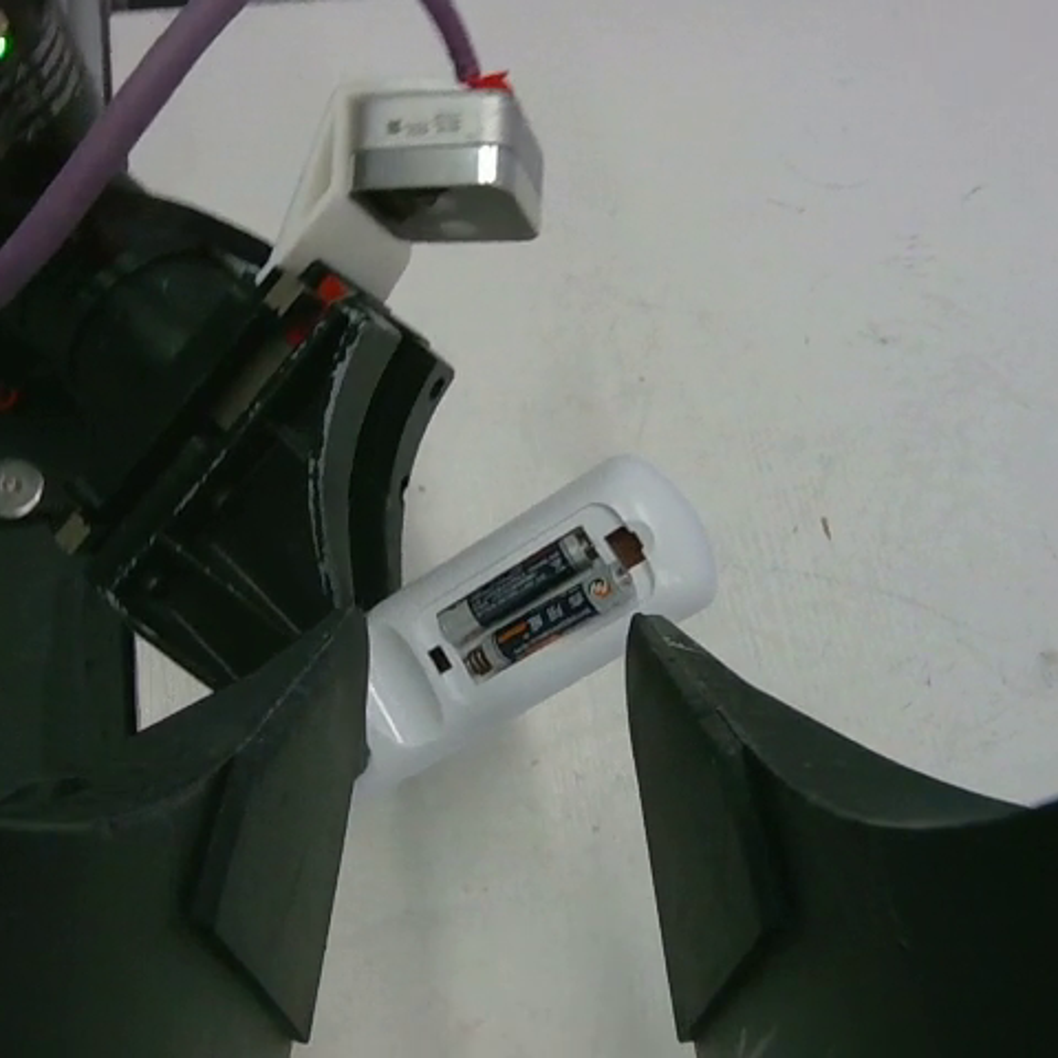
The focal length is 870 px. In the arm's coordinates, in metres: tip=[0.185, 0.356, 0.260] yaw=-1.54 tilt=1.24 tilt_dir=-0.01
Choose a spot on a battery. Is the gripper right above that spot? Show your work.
Battery: at (538, 574)
Where the gripper would land: (468, 708)
Gap right in the picture ≈ 0.016 m
Gap up in the picture ≈ 0.032 m
Picture right, in the arm's axes = (cos(yaw), sin(yaw)) = (cos(-1.54), sin(-1.54)) = (0.031, -1.000)
Picture up, in the arm's axes = (-sin(yaw), cos(yaw)) = (1.000, 0.031)
Move = gap right × picture right + gap up × picture up = 0.016 × (0.031, -1.000) + 0.032 × (1.000, 0.031) = (0.032, -0.015) m
New position = tip + move = (0.185, 0.356) + (0.032, -0.015) = (0.217, 0.341) m
Length of the move = √(0.032² + (-0.015)²) = 0.035 m
Lined up (within 0.02 m)? 0.035 ≥ 0.02, so no
